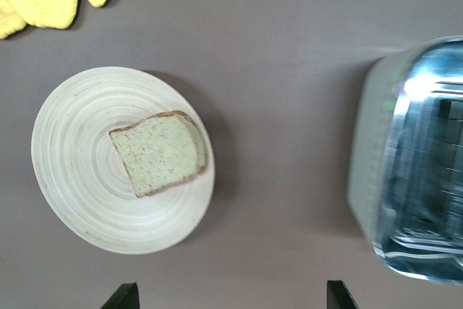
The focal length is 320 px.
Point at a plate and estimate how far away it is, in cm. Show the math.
Pixel: (81, 173)
Edges: (54, 90), (193, 229)
Span in the image = √((193 - 54)² + (229 - 90)²) = 197 px
True span ≈ 30.5 cm
Distance from the camera = focal length × true span / span in the image = 320 × 30.5 / 197 = 49.5 cm
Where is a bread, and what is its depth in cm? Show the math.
Pixel: (161, 149)
Edges: (149, 117), (174, 185)
Span in the image = √((174 - 149)² + (185 - 117)²) = 72 px
True span ≈ 11.0 cm
Distance from the camera = focal length × true span / span in the image = 320 × 11.0 / 72 = 48.9 cm
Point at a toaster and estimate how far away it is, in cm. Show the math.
Pixel: (432, 188)
Edges: (432, 41), (432, 280)
Span in the image = 280 - 41 = 239 px
True span ≈ 24.2 cm
Distance from the camera = focal length × true span / span in the image = 320 × 24.2 / 239 = 32.4 cm
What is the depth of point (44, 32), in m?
0.502
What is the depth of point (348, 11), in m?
0.448
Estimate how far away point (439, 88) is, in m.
0.296
